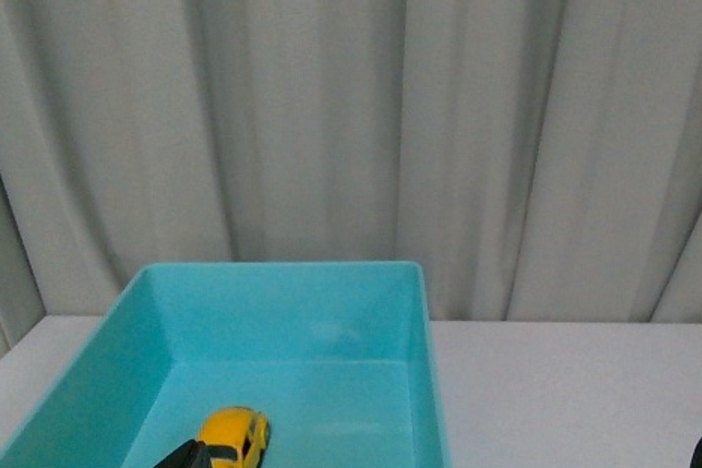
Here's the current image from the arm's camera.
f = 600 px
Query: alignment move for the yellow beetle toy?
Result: Roughly 109 mm left and 207 mm down.
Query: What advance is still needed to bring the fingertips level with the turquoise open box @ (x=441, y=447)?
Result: Close to 150 mm.
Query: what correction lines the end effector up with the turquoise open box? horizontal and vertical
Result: The offset is 18 mm right and 136 mm down.
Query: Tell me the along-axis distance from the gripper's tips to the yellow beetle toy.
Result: 214 mm forward.
